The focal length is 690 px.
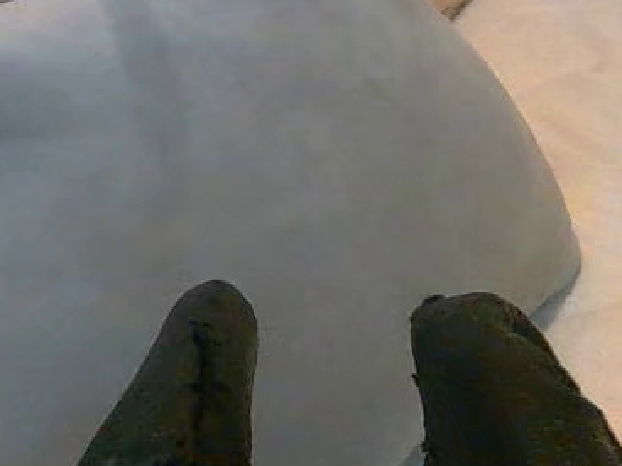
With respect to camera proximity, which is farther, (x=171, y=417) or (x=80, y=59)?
(x=80, y=59)

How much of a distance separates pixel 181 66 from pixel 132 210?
0.177 ft

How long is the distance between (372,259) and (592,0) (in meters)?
0.44

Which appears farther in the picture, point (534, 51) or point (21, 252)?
point (534, 51)

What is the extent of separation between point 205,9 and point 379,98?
0.07 m

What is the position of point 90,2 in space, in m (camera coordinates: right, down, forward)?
(-0.071, -0.074, 0.220)

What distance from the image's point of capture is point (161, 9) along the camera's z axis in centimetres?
23.1

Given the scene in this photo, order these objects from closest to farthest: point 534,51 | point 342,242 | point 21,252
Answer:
point 21,252 → point 342,242 → point 534,51

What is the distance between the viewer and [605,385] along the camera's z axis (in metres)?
0.29

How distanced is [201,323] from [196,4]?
180 millimetres

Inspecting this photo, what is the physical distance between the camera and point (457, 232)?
280mm

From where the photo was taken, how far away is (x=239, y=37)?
24.2 centimetres

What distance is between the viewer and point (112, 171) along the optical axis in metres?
0.21

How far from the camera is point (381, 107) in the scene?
0.27 meters

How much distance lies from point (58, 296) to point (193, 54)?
0.09m

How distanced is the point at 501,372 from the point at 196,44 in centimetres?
18.7

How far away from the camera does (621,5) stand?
55.9cm

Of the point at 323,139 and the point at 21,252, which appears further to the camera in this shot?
the point at 323,139

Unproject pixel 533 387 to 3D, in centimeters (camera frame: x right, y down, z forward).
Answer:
(2.3, 1.6, 7.1)

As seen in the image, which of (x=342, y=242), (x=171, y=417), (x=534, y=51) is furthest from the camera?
(x=534, y=51)

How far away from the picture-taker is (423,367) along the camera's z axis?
8.4cm

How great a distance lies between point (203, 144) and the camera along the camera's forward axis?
22.4cm

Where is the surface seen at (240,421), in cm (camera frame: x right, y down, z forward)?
(-0.8, 2.0, 7.3)
